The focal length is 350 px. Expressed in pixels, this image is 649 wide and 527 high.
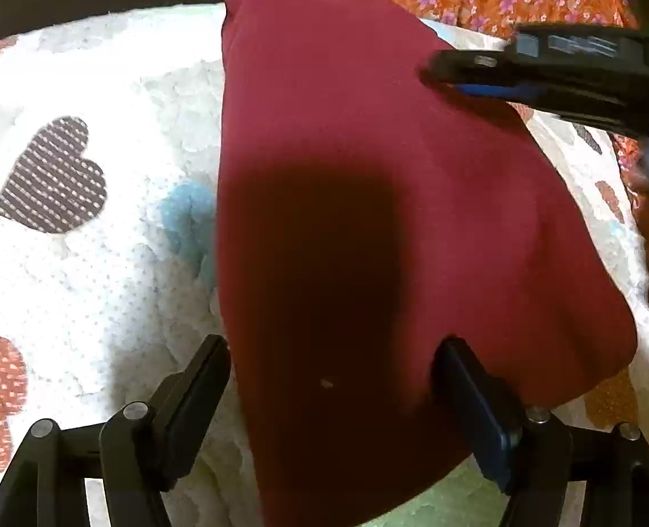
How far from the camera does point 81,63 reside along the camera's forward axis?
0.175 m

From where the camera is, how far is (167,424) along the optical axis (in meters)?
0.070

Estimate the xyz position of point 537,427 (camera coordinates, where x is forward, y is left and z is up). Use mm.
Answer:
(63, -48, -38)

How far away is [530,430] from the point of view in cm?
6.3

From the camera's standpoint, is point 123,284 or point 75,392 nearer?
point 75,392

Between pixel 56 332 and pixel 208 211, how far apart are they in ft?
0.308

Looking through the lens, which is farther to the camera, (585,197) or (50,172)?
(585,197)

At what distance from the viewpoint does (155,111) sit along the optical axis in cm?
17.7

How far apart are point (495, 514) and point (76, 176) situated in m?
0.273

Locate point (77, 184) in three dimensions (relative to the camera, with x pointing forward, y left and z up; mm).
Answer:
(147, 129, 41)

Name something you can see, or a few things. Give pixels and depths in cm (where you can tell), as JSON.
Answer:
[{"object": "maroon garment", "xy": [366, 205]}, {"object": "white heart-patterned quilt", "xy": [53, 239], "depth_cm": 13.4}]

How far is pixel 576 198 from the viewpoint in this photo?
27.5cm

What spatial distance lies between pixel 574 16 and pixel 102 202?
2.202ft

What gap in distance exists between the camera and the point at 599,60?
0.076m

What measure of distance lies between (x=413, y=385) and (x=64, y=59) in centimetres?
29.9

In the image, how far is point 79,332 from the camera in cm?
12.3

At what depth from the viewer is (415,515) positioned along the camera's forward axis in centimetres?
11.8

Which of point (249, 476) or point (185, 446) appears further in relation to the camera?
point (249, 476)
